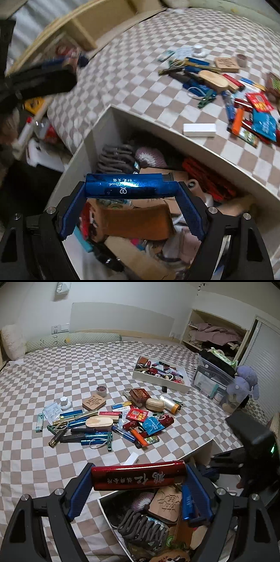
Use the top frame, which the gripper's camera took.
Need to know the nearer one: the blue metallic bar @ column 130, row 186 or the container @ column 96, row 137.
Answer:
blue metallic bar
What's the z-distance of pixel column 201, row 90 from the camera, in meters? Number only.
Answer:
0.281
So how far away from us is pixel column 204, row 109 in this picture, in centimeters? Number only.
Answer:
27.3
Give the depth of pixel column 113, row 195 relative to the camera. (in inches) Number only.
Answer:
4.0
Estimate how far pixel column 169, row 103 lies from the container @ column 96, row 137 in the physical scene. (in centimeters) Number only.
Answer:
19.6
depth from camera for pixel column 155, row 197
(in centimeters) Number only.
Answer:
10.6
